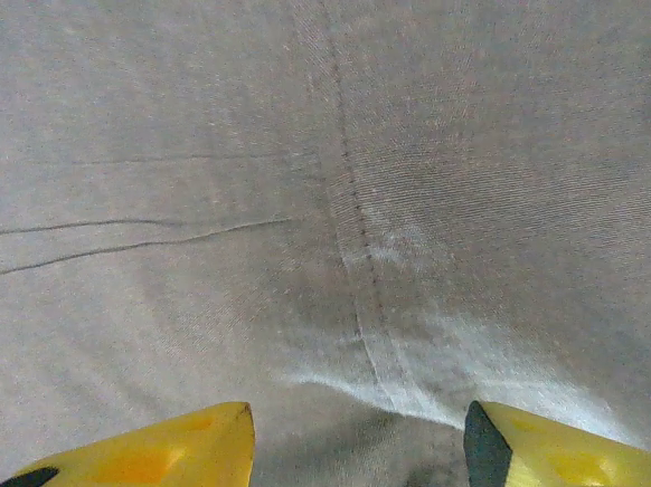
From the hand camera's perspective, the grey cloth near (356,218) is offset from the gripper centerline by three centimetres up.
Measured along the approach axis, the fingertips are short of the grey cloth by five centimetres.
